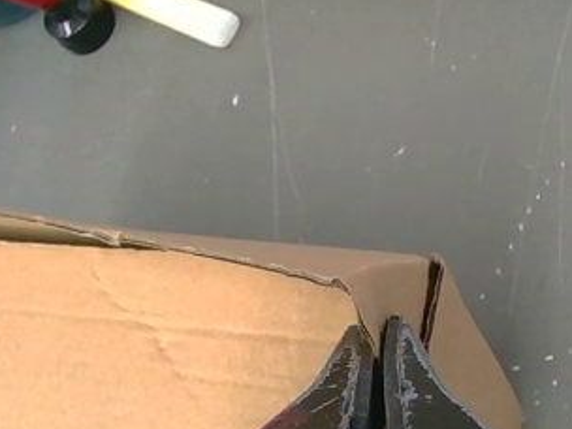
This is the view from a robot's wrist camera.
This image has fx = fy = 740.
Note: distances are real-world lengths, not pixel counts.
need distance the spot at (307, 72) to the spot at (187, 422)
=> 0.290 m
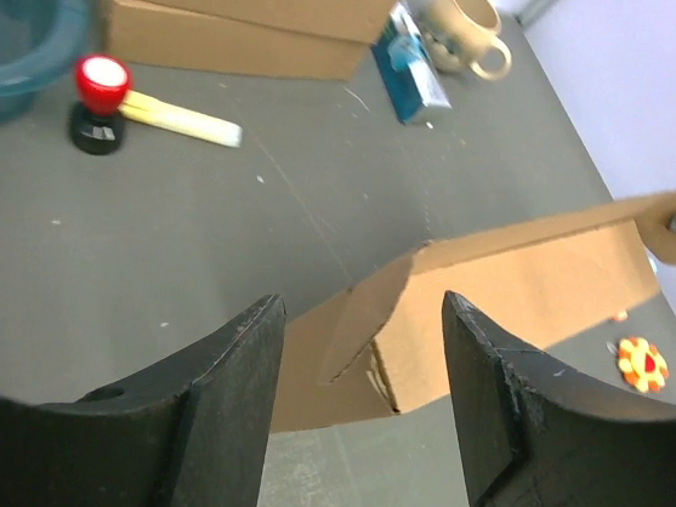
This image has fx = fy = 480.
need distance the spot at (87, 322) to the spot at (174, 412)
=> 0.305 m
